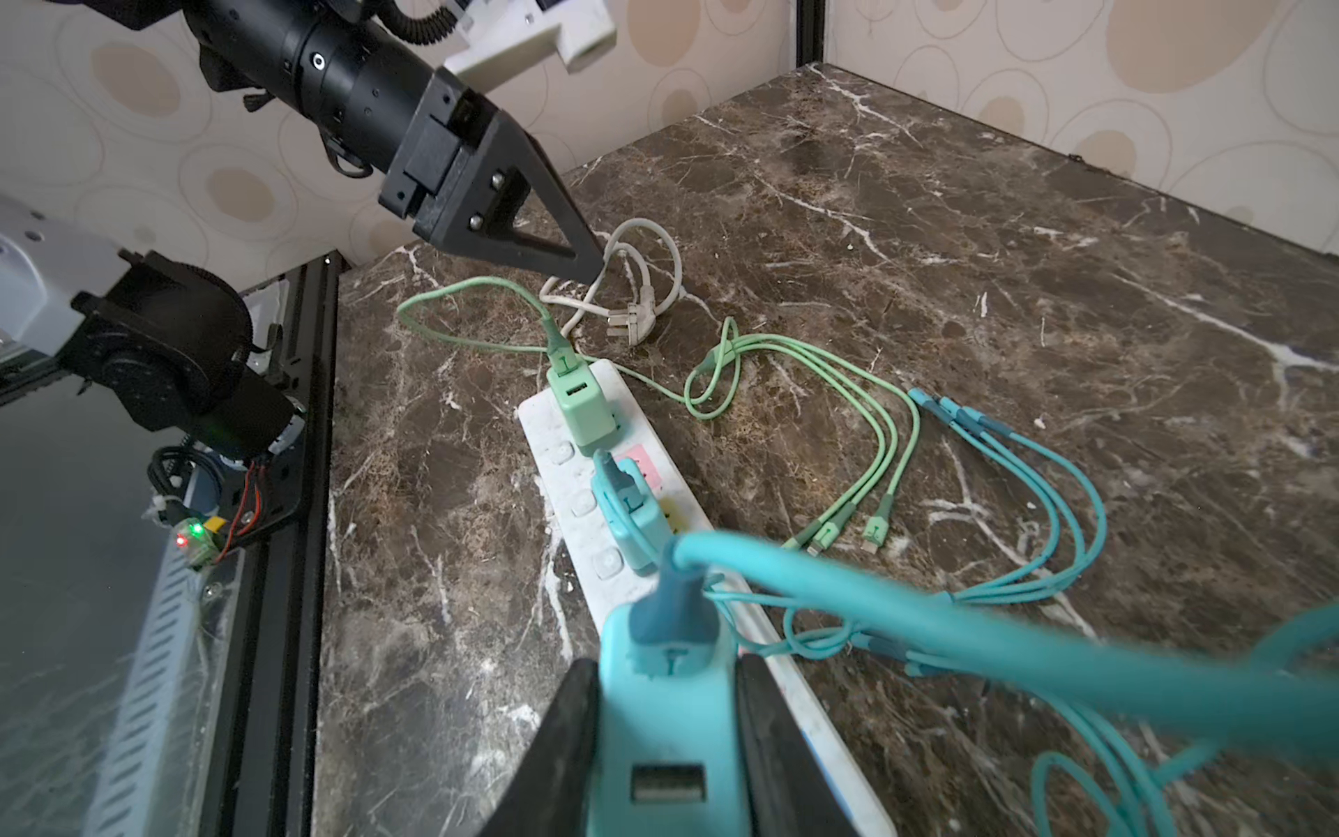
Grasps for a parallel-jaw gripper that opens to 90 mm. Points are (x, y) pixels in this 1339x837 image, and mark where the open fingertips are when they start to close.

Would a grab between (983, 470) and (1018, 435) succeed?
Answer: Yes

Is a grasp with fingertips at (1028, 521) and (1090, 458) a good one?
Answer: No

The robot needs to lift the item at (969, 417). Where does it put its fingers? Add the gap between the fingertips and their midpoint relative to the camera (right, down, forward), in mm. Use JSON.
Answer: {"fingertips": [[962, 476], [1025, 421]], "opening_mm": 56, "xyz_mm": [198, 18, 282]}

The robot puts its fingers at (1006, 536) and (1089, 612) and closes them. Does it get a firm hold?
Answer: Yes

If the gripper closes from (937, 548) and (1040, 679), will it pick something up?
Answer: No

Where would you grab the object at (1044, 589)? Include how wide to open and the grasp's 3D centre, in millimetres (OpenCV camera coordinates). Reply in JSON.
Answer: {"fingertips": [[1007, 540], [1084, 610]], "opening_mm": 40, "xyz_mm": [191, 74, 237]}

